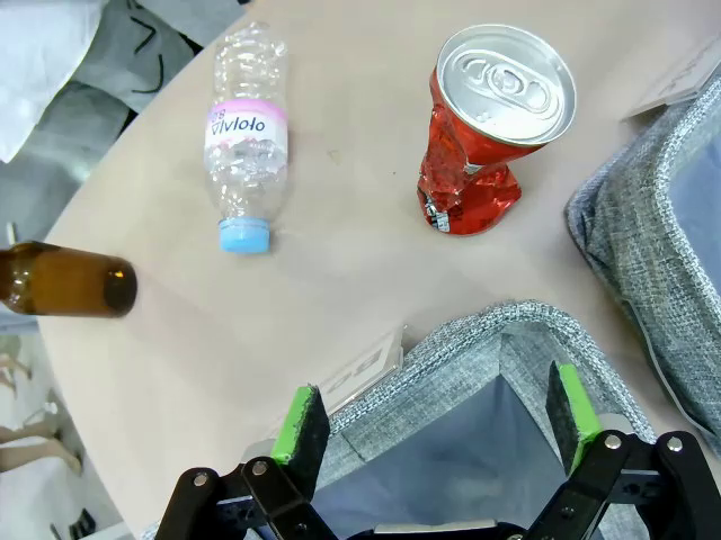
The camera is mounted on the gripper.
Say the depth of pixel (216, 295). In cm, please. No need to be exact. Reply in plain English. The distance from the camera to pixel (216, 295) is 28 cm.
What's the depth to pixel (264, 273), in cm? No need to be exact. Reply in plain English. From the viewpoint of this photo, pixel (264, 273) is 27 cm away.
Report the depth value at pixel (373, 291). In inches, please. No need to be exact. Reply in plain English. The estimated depth of pixel (373, 291) from the camera is 10 in.
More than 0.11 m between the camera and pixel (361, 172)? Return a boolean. true
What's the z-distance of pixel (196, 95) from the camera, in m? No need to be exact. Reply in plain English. In this image, the depth of pixel (196, 95) is roughly 0.31 m.
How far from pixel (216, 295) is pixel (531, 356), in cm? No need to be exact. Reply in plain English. The actual distance between pixel (531, 356) and pixel (216, 295) is close to 21 cm.
